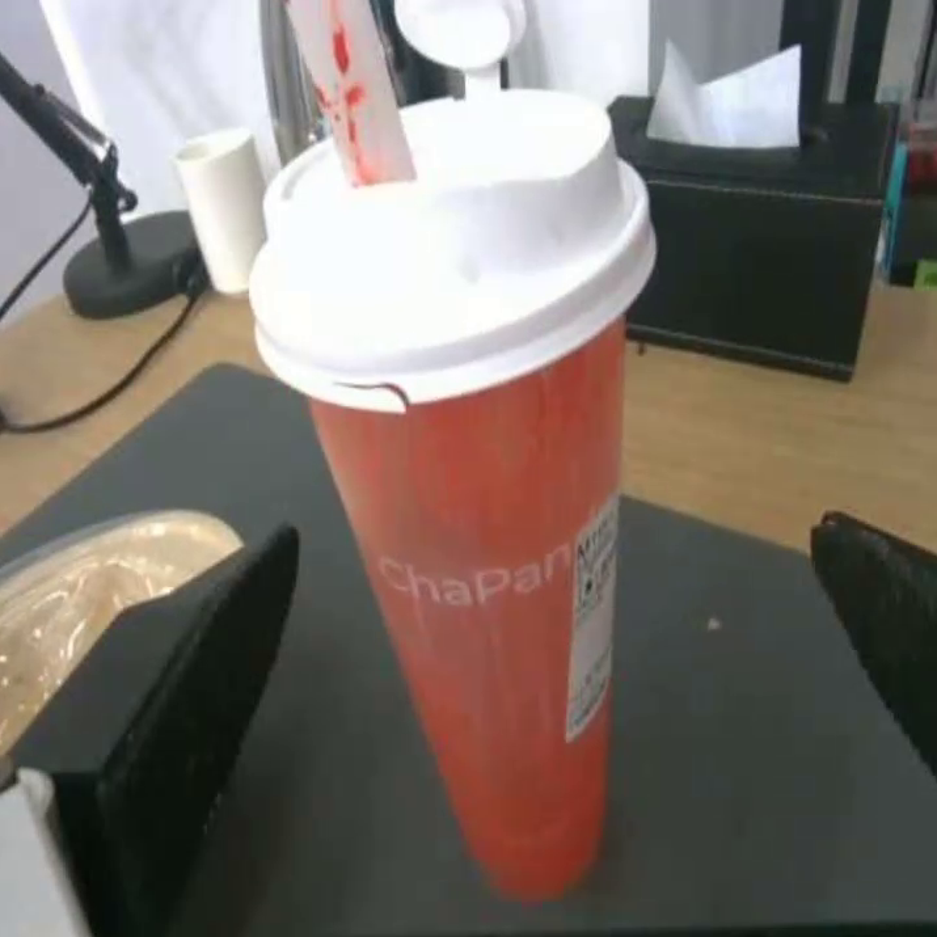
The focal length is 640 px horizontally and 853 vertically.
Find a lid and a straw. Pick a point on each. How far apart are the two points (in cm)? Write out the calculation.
Lid: pixel (455, 277), depth ≈ 10.7 cm
Straw: pixel (351, 93), depth ≈ 10.0 cm
Offset in the image plane ≈ 2.6 cm
Depth offset = 10.7 - 10.0 = 0.7 cm
Straight-line distance = sqrt(offset in the image plane^2 + depth offset^2) = sqrt(2.6^2 + 0.7^2) = 2.7 cm
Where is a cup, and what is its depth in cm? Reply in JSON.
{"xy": [489, 551], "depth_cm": 13.6}
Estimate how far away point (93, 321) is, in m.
0.595
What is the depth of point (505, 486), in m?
0.127
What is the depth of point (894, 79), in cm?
124.0
